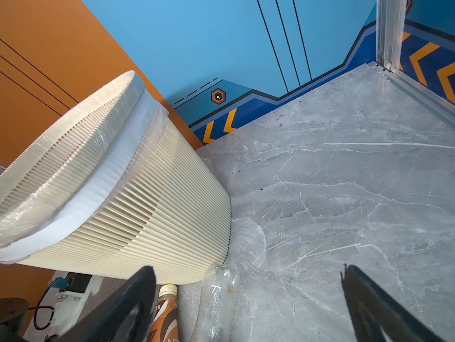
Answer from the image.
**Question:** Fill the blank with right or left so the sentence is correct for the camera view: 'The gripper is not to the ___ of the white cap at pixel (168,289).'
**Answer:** Left.

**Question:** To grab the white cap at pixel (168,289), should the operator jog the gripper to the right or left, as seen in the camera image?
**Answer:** Left.

